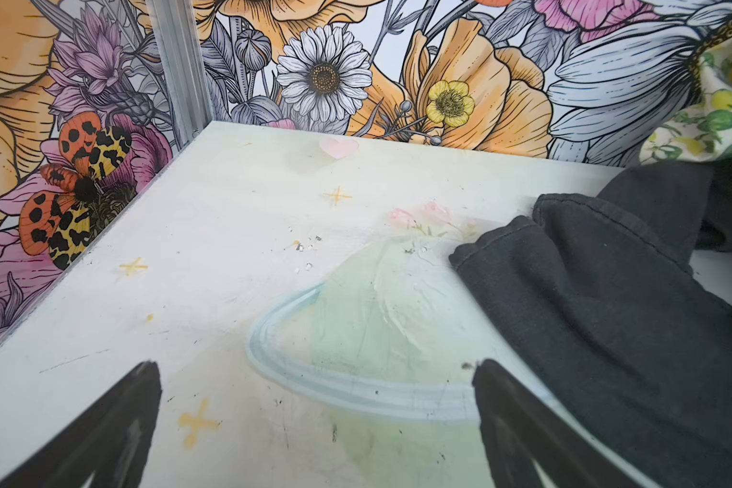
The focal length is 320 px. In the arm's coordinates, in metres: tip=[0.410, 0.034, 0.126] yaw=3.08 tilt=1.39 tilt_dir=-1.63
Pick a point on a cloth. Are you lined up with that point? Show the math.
Cloth: pixel (667, 368)
Going straight down, the gripper lands: below the picture
Offset right in the picture: about 0.206 m
Offset up in the picture: about 0.048 m
Picture right, in the arm's axes = (cos(yaw), sin(yaw)) = (cos(3.08), sin(3.08)) = (-0.998, 0.062)
Picture up, in the arm's axes = (-sin(yaw), cos(yaw)) = (-0.062, -0.998)
Move = offset right * picture right + offset up * picture up = 0.206 * (-0.998, 0.062) + 0.048 * (-0.062, -0.998) = (-0.209, -0.035) m
Goal = tip + move = (0.410, 0.034) + (-0.209, -0.035) = (0.201, -0.001) m
Length of the move = sqrt((-0.209)^2 + (-0.035)^2) = 0.212 m
Lined up (within 0.02 m)? 0.212 >= 0.02, so no
